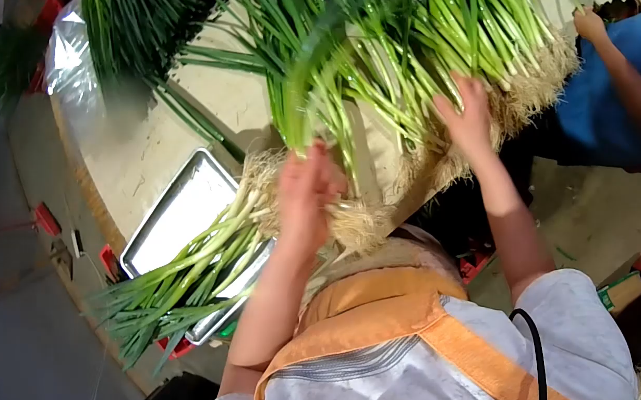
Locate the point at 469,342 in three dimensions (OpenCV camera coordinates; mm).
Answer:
(110, 117, 217)

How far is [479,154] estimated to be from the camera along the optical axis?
0.41 m

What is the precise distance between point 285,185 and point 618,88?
25.25 inches

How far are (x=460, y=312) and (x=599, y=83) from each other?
27.71 inches

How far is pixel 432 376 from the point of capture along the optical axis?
0.716ft

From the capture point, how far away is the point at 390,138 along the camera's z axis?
1.999 feet

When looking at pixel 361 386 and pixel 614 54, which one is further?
pixel 614 54

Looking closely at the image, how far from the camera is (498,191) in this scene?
1.313 feet

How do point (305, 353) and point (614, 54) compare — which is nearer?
point (305, 353)

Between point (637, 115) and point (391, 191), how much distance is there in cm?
52.4

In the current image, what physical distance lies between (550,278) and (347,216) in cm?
25.1

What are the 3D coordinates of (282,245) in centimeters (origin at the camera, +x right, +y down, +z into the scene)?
(-4.2, 5.0, 34.7)

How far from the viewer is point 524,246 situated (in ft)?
1.19

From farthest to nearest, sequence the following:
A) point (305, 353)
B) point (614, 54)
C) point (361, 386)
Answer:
point (614, 54) → point (305, 353) → point (361, 386)

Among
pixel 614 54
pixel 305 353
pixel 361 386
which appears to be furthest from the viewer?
pixel 614 54

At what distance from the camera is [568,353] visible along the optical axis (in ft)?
0.58

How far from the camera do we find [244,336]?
1.228 feet

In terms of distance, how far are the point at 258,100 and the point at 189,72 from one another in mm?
197

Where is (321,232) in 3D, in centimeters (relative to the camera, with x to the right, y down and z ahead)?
(0.0, 3.6, 36.0)

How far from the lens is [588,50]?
1.791 feet

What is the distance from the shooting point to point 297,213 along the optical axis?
331 mm

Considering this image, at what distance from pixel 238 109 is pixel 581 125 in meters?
0.87
